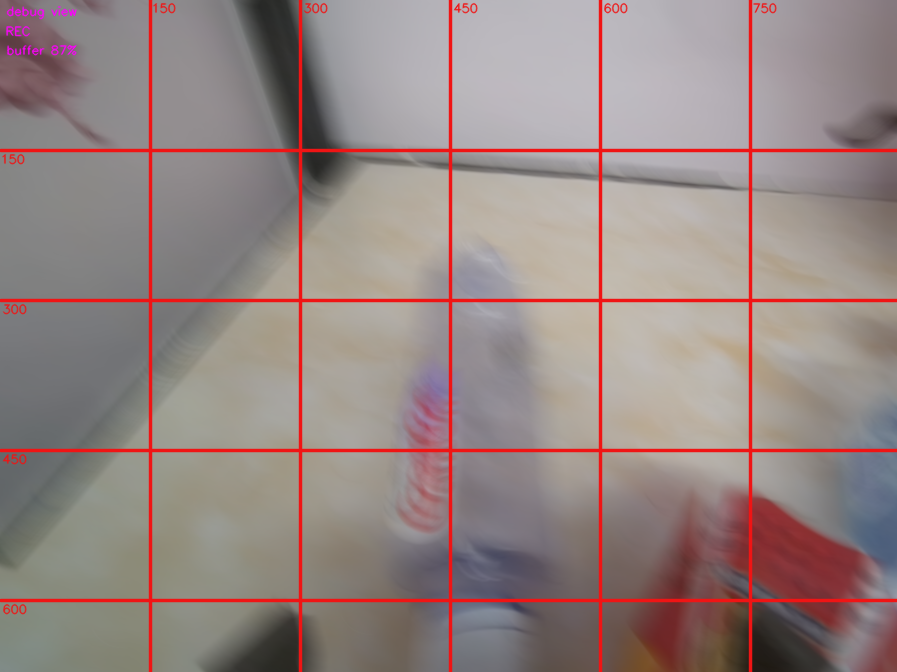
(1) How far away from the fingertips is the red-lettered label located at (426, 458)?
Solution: ~0.072 m
